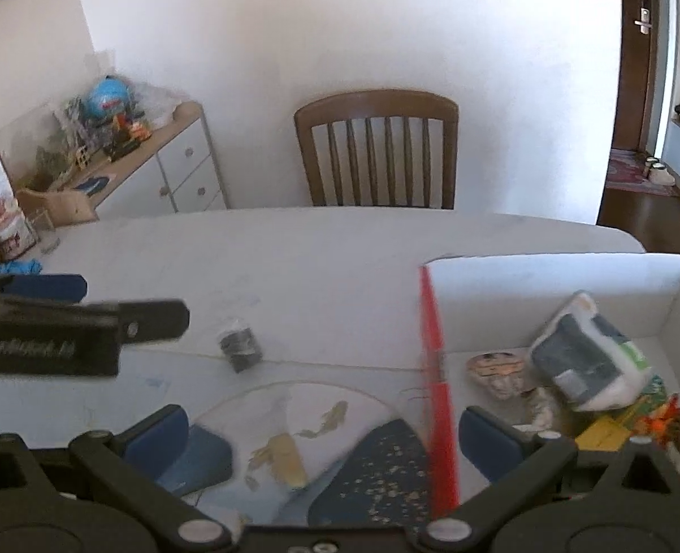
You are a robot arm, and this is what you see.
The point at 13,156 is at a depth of 0.77m.
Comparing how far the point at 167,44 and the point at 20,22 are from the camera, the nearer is the point at 20,22.
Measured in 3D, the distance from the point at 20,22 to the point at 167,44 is 0.49m.
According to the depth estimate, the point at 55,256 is 0.67m from the camera.
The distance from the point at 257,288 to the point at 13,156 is 0.80m.
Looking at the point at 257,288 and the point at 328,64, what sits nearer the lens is the point at 257,288.
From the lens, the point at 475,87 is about 1.08m away.
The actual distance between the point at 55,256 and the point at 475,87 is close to 1.13m.
